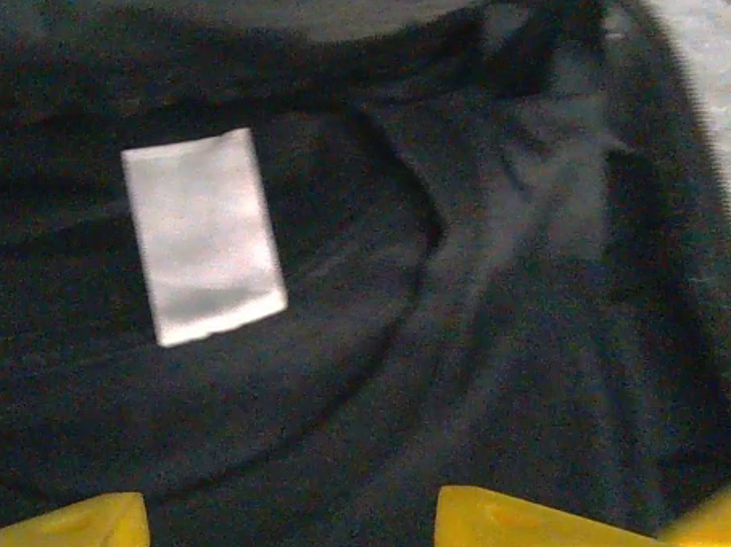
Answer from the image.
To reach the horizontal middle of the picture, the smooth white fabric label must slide right.
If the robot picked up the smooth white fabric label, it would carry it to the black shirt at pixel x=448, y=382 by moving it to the right in the frame.
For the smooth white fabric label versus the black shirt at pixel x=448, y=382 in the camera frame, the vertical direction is up.
